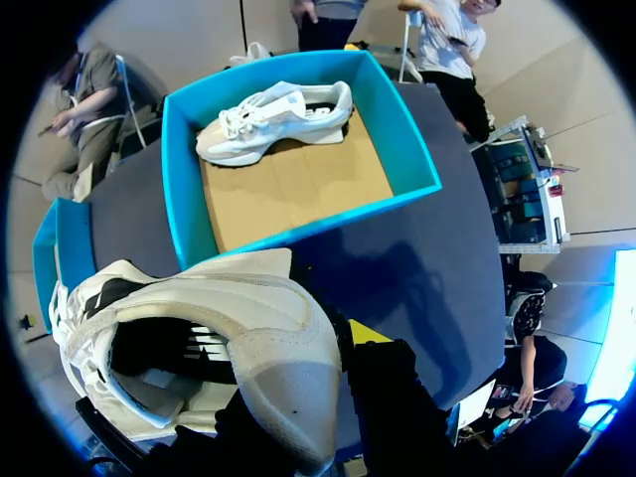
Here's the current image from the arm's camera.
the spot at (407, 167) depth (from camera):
0.327 m.
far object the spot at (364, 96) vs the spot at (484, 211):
The spot at (484, 211).
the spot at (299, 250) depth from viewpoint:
0.371 m.
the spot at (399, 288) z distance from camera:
0.405 m.
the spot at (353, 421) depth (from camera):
0.376 m.
